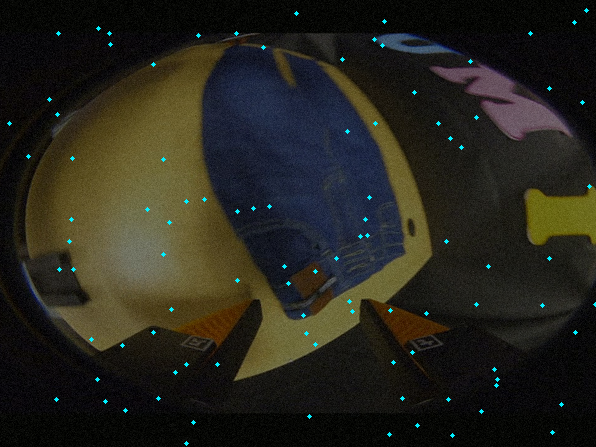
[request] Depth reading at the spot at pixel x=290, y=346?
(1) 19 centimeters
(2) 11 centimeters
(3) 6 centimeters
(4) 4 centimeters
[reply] (1) 19 centimeters
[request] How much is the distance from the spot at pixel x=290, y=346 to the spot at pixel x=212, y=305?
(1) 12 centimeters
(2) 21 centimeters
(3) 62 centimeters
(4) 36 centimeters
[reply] (1) 12 centimeters
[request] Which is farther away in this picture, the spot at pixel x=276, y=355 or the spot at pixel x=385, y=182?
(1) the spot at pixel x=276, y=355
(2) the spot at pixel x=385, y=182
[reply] (2) the spot at pixel x=385, y=182
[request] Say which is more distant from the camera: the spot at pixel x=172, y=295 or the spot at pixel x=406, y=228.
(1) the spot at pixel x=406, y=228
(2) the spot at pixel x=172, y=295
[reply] (1) the spot at pixel x=406, y=228
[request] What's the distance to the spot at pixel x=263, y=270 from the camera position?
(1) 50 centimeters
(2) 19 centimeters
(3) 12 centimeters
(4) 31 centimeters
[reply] (2) 19 centimeters
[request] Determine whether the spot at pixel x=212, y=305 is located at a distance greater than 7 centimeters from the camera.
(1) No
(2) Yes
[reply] (2) Yes
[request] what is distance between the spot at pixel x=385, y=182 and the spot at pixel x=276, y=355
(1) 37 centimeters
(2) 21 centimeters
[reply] (1) 37 centimeters
